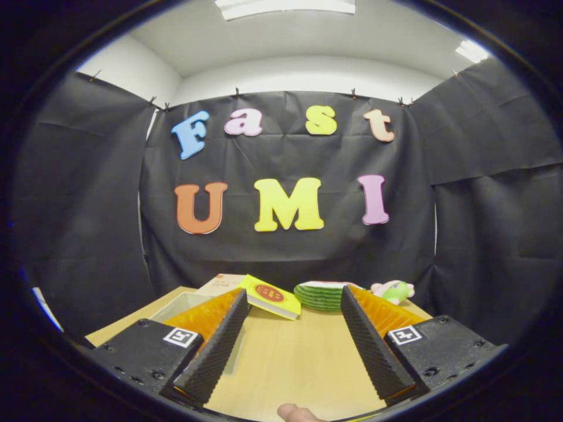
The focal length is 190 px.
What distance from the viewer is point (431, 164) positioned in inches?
33.32

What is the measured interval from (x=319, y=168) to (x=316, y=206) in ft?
0.77

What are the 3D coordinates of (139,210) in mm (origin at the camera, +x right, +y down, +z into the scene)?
(-944, -10, 989)

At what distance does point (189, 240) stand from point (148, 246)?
0.36 metres

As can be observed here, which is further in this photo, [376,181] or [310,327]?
[376,181]

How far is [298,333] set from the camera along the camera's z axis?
1.662 feet

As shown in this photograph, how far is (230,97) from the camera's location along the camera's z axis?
103.3 centimetres

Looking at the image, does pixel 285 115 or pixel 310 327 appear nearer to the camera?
pixel 310 327

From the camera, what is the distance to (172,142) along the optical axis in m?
1.05

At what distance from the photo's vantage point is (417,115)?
879mm

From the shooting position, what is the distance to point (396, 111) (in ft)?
3.11

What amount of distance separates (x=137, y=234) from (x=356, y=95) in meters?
1.80

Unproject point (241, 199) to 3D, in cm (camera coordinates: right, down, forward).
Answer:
(-20.8, -6.9, 97.8)

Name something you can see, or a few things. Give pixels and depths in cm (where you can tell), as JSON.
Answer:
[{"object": "small plush toy", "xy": [394, 290], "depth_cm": 53.3}, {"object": "yellow book", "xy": [269, 297], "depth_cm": 65.4}, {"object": "beige card", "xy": [221, 283], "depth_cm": 75.7}, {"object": "black cloth wall", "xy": [292, 258], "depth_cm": 93.1}, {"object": "table", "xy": [292, 357]}]

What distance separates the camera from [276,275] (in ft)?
3.04

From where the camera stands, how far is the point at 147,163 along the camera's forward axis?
98.2cm

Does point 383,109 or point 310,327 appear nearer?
point 310,327

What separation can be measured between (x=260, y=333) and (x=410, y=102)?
6.174ft
